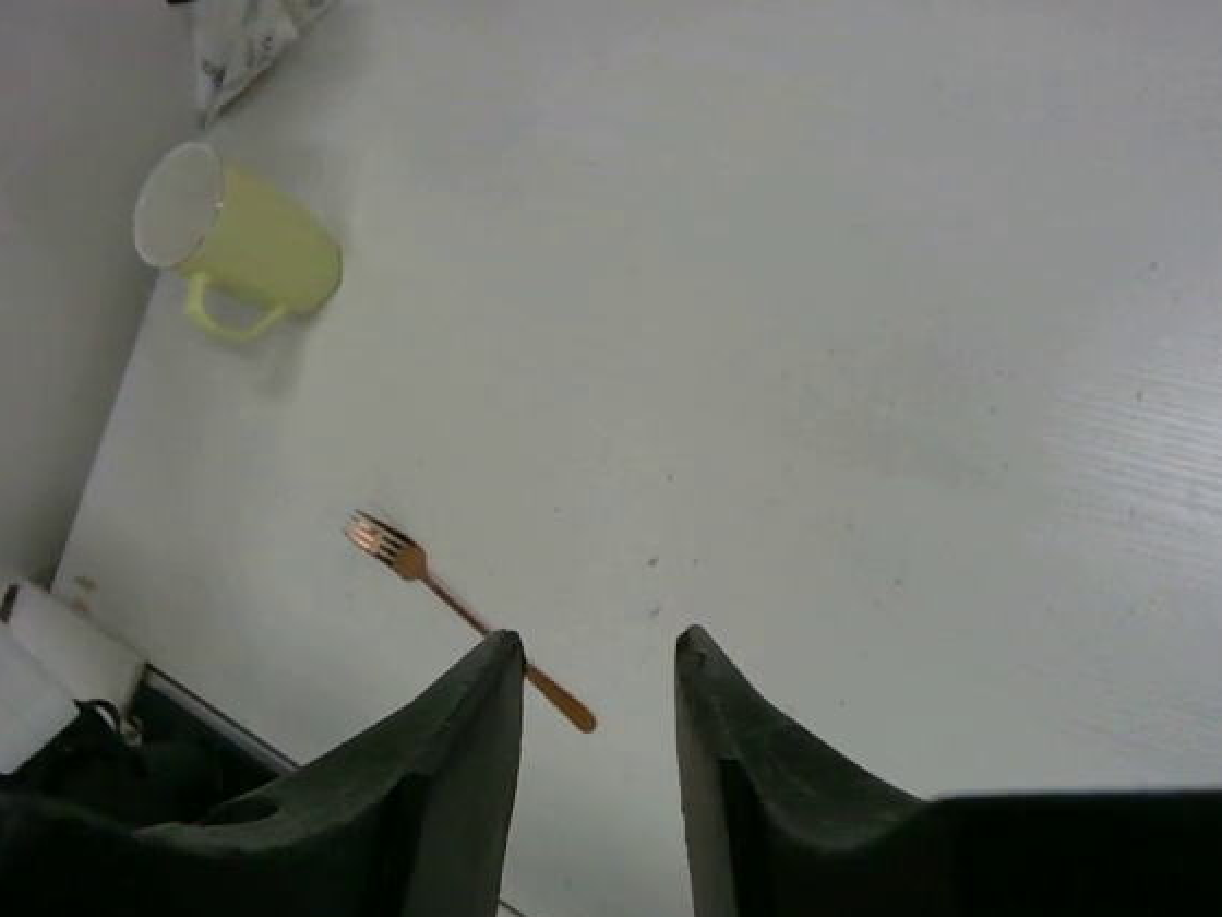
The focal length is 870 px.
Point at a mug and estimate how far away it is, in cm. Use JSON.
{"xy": [210, 223], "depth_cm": 55.5}
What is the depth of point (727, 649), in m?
0.44
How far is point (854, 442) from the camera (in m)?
0.42
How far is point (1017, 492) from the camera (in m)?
0.39
